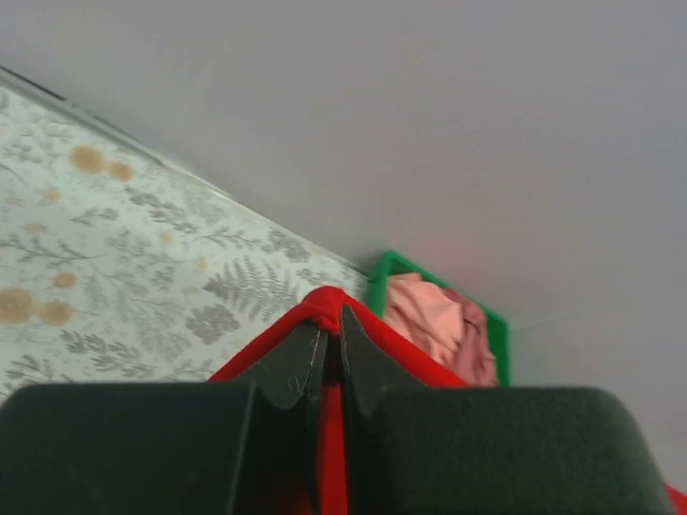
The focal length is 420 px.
How far are point [542, 260] and point [545, 214] from each other? [cm] Roughly is fine. Reply in plain English.
Answer:
As the crow flies, point [542, 260] to point [545, 214] is 13 centimeters.
Camera-wise, point [166, 166] or point [357, 234], which is closer? Reply in plain English.
Answer:
Of the two, point [166, 166] and point [357, 234], the one nearest the camera is point [166, 166].
depth from camera for point [545, 214]
[cm] Roughly is fine. Reply in plain English.
Answer:
The distance from the camera to point [545, 214] is 62 centimeters.
Along the optical axis, what's the offset from point [353, 59] to point [609, 361]? [cm] Roughly is fine. Reply in plain English.
Answer:
The depth gap between point [353, 59] and the farther point [609, 361] is 34 centimeters.
Compute the depth of point [542, 260] in camera coordinates. [cm] Roughly is fine. Reply in plain English.
Answer:
Point [542, 260] is at a depth of 72 centimeters.
Estimate the real-world distance between point [140, 219] and point [357, 234]. [cm] Roughly is fine. Reply in plain English.
Answer:
Between point [140, 219] and point [357, 234], the distance is 34 centimeters.
How far does point [353, 59] sit from point [166, 166]? [cm] Roughly is fine. Reply in plain English.
Answer:
From point [166, 166] to point [353, 59] it is 32 centimeters.
Report the depth value at point [140, 219]. [cm] Roughly is fine. Reply in plain English.
Answer:
Measured from the camera, point [140, 219] is 55 centimeters away.
